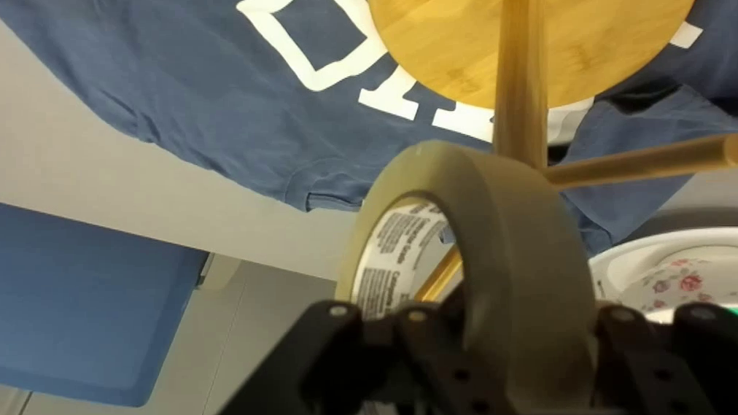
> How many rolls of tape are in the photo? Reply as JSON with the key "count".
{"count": 1}
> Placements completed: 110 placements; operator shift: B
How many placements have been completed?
110 placements
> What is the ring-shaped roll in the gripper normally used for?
Sticking or sealing things
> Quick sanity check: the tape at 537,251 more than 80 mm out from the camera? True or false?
True.
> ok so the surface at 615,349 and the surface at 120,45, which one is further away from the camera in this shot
The surface at 120,45 is further.
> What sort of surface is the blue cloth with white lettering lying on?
A plain, pale flat surface
